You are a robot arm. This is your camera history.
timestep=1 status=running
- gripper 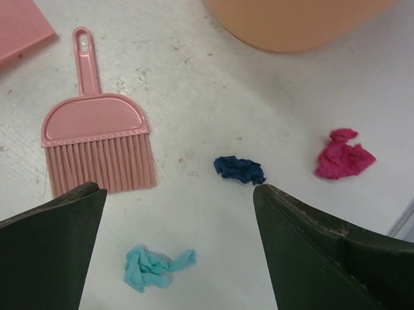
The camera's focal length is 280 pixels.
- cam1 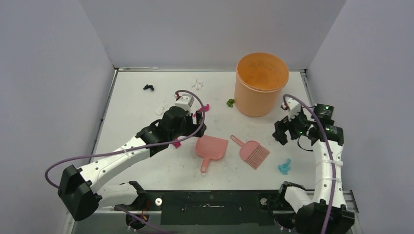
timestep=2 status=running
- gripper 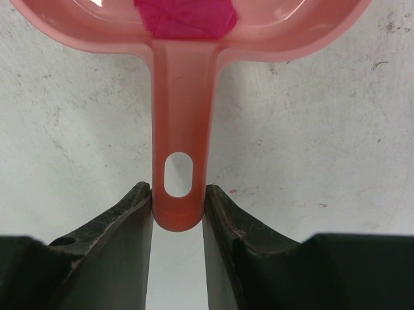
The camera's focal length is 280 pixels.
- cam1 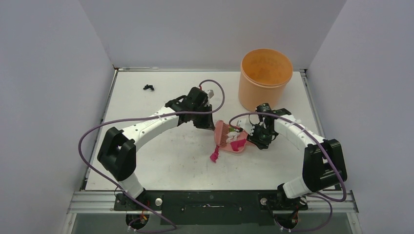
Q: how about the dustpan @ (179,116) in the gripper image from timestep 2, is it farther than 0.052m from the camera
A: Yep.
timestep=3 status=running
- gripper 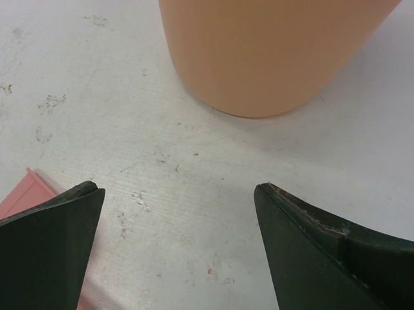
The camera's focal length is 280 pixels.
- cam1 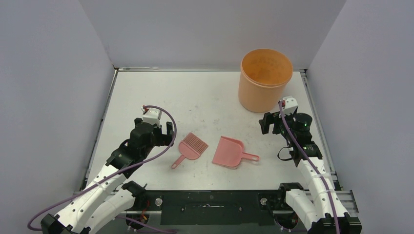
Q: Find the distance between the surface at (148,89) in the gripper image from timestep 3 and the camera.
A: 0.363m.
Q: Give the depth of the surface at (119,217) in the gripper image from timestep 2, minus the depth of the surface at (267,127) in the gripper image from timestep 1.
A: -0.255m.
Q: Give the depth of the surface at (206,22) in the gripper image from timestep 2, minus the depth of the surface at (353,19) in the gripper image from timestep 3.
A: -0.066m.
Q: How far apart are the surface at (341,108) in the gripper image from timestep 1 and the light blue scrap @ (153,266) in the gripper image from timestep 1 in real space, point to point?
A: 0.295m.
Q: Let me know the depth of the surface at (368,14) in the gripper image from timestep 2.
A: 0.143m.
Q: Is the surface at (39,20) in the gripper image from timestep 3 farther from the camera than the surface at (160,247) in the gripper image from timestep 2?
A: Yep.
